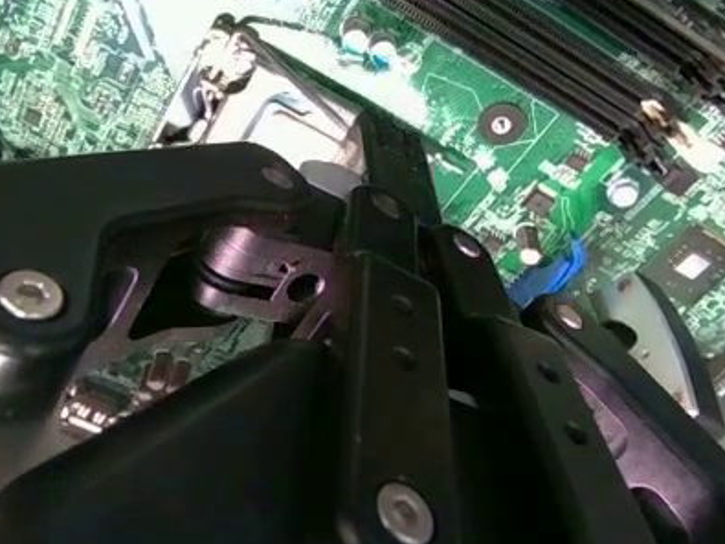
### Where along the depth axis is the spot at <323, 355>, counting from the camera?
Along the camera's viewing axis, the spot at <323, 355> is 90 mm out.

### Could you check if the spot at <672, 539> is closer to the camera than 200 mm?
Yes

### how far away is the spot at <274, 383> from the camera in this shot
The z-distance from the camera to the spot at <274, 383> is 82 mm.

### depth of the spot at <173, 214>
Along the camera's viewing axis, the spot at <173, 214> is 93 mm out.

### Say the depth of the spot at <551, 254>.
Seen from the camera, the spot at <551, 254> lies at a depth of 204 mm.

